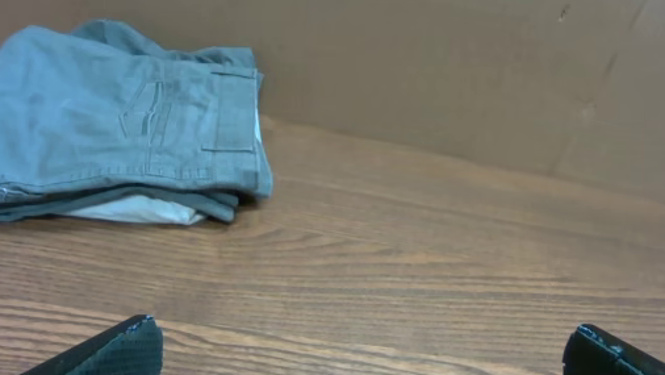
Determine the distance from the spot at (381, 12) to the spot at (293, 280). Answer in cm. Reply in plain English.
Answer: That's roughly 35.6 cm.
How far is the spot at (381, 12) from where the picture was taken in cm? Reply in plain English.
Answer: Its depth is about 52.8 cm.
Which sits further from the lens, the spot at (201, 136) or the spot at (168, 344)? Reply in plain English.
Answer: The spot at (201, 136) is farther.
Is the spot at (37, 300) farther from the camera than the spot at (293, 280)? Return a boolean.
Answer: False
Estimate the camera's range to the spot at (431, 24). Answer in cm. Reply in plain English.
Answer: It's about 53.3 cm away.
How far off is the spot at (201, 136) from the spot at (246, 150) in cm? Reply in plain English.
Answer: I get 4.7 cm.
